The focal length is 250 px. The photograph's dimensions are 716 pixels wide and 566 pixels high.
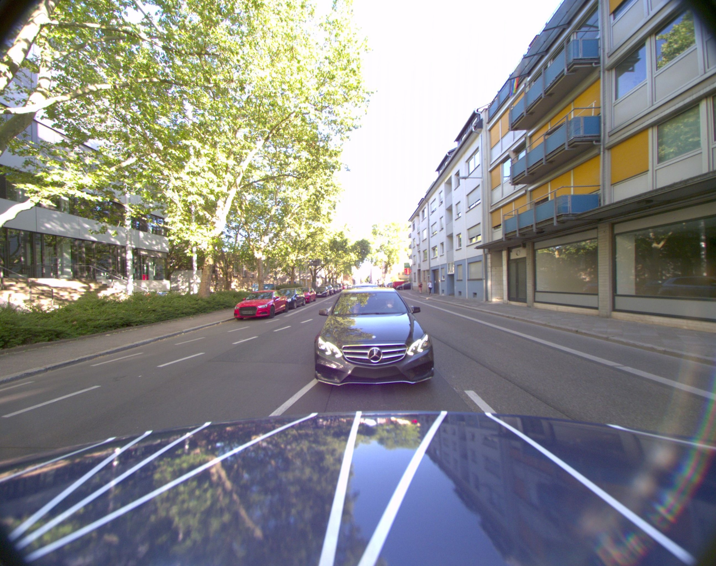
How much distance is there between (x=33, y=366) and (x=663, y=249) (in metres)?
24.1

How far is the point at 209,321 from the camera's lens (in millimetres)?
12382

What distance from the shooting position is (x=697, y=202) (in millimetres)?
6402

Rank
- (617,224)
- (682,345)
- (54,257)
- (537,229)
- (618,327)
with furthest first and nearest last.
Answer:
(54,257) > (537,229) > (617,224) > (618,327) > (682,345)

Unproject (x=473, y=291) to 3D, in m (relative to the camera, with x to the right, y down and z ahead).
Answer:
(9.00, 0.44, 19.93)

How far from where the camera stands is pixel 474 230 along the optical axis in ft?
63.9

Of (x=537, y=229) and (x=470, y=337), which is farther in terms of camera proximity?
(x=537, y=229)

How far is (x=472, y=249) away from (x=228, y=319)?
696 inches

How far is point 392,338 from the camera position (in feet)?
12.4

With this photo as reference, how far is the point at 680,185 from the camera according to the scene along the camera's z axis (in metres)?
6.92

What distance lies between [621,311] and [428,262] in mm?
25532

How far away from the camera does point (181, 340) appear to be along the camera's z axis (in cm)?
868

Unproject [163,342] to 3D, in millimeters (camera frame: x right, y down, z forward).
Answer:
(-6489, 1889, 8348)

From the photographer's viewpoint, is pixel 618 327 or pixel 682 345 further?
pixel 618 327

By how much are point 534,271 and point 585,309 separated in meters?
3.37

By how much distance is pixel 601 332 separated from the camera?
298 inches

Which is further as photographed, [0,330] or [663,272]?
[663,272]

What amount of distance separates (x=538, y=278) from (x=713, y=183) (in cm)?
766

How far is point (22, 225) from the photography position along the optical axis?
52.4ft

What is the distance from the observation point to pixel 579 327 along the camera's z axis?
329 inches

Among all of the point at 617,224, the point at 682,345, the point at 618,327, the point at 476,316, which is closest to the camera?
the point at 682,345

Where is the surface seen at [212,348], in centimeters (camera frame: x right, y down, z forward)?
(-421, 179, 718)

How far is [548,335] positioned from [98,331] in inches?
574
